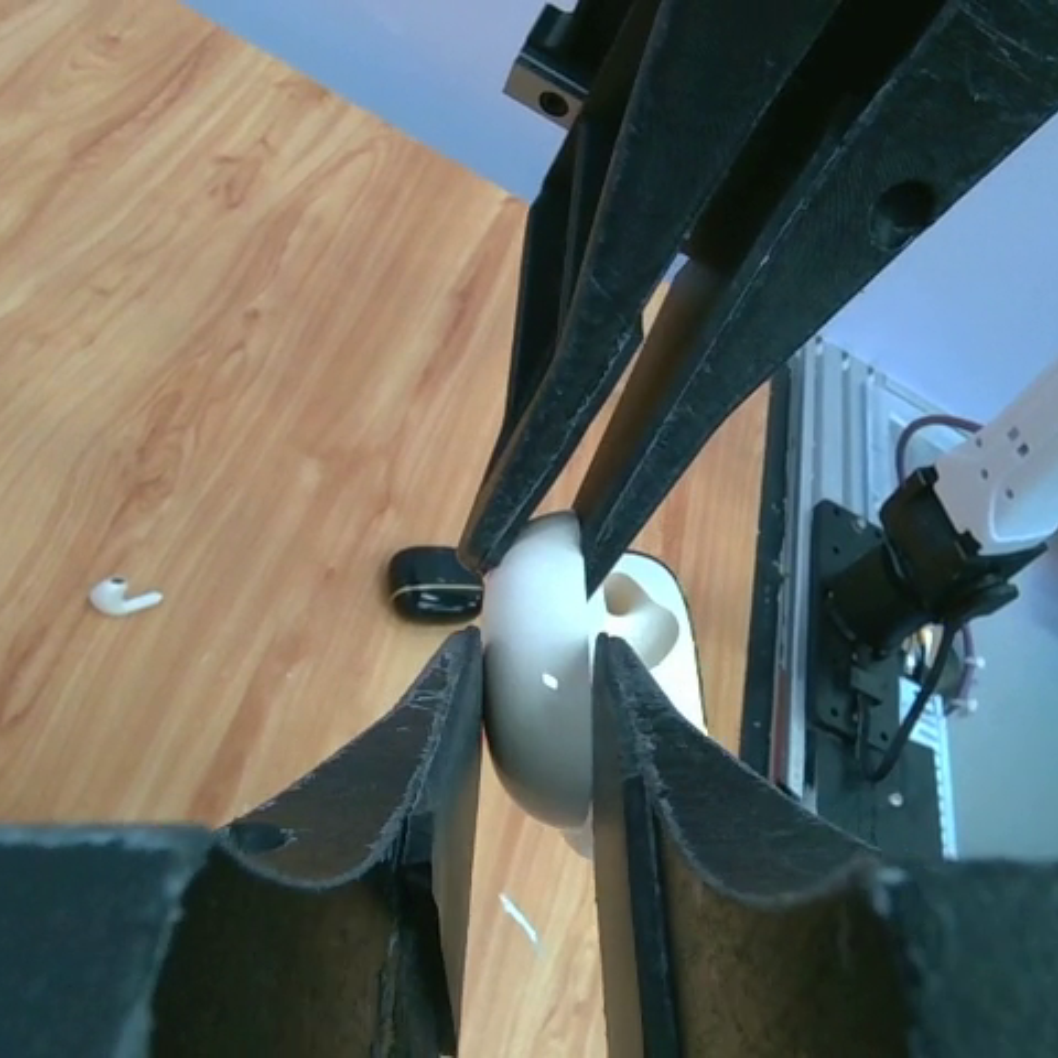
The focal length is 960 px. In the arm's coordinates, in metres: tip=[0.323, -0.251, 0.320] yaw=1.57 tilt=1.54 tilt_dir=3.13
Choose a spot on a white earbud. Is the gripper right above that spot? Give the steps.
White earbud: at (111, 600)
Spot straight below the gripper: (537, 649)
Gap right in the picture ≈ -0.086 m
Gap up in the picture ≈ 0.165 m
Picture right, in the arm's axes = (cos(yaw), sin(yaw)) = (cos(1.57), sin(1.57)) = (0.001, 1.000)
Picture up, in the arm's axes = (-sin(yaw), cos(yaw)) = (-1.000, 0.001)
Move = gap right × picture right + gap up × picture up = -0.086 × (0.001, 1.000) + 0.165 × (-1.000, 0.001) = (-0.165, -0.086) m
New position = tip + move = (0.323, -0.251) + (-0.165, -0.086) = (0.158, -0.337) m
Distance to move = √((-0.165)² + (-0.086)²) = 0.186 m
Lined up (within 0.02 m)? 0.186 ≥ 0.02, so no
